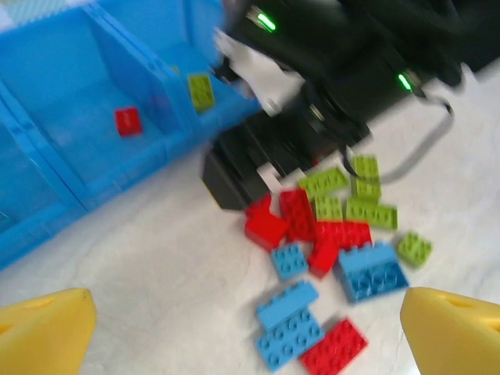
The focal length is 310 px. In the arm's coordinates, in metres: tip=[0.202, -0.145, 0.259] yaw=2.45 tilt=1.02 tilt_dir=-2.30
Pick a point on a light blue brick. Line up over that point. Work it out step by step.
Light blue brick: at (295, 297)
Spot straight below the gripper: (234, 359)
Error right in the image ≈ 0.060 m
Error up in the image ≈ 0.052 m
Image right, in the arm's axes = (cos(yaw), sin(yaw)) = (cos(2.45), sin(2.45)) = (-0.770, 0.638)
Image up, in the arm's axes = (-sin(yaw), cos(yaw)) = (-0.638, -0.770)
Move = error right · image right + error up · image up = 0.060 · (-0.770, 0.638) + 0.052 · (-0.638, -0.770) = (-0.079, -0.002) m
Target = tip + move = (0.202, -0.145) + (-0.079, -0.002) = (0.123, -0.147) m
Length of the move = √((-0.079)² + (-0.002)²) = 0.079 m
Lined up before the move (within 0.02 m)? 0.079 ≥ 0.02, so no
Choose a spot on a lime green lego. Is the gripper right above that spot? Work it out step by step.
Lime green lego: at (380, 216)
Spot straight below the gripper: (234, 359)
Error right in the image ≈ 0.181 m
Error up in the image ≈ 0.154 m
Image right, in the arm's axes = (cos(yaw), sin(yaw)) = (cos(2.45), sin(2.45)) = (-0.770, 0.638)
Image up, in the arm's axes = (-sin(yaw), cos(yaw)) = (-0.638, -0.770)
Move = error right · image right + error up · image up = 0.181 · (-0.770, 0.638) + 0.154 · (-0.638, -0.770) = (-0.238, -0.003) m
Target = tip + move = (0.202, -0.145) + (-0.238, -0.003) = (-0.036, -0.148) m
Length of the move = √((-0.238)² + (-0.003)²) = 0.238 m
Lined up (within 0.02 m)? 0.238 ≥ 0.02, so no
